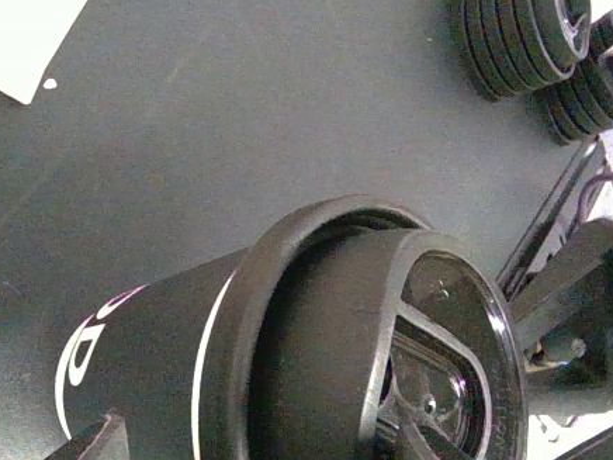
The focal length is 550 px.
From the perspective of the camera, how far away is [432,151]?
36.8 cm

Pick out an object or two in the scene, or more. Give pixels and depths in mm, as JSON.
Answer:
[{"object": "cup", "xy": [159, 359], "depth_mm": 115}, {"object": "lid", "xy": [326, 387], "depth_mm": 86}]

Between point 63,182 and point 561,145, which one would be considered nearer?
point 63,182

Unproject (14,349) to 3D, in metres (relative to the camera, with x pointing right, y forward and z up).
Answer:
(-0.091, 0.162, -0.037)

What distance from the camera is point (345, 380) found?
3.36 inches

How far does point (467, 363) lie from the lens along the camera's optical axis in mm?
115

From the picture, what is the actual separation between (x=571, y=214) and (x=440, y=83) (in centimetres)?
22.0

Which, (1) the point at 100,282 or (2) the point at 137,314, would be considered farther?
(1) the point at 100,282

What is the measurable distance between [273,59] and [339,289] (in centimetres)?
19.9

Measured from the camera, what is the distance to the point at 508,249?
0.428 meters

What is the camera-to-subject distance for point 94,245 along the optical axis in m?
0.188

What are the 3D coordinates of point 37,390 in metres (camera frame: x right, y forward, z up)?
(-0.085, 0.165, -0.051)

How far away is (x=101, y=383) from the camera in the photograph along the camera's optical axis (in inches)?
5.31

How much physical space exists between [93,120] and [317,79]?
0.133 metres

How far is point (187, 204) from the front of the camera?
0.220 meters

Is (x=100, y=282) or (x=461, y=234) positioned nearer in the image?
(x=100, y=282)

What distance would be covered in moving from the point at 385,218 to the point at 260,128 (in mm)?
145

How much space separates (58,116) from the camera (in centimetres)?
18.6
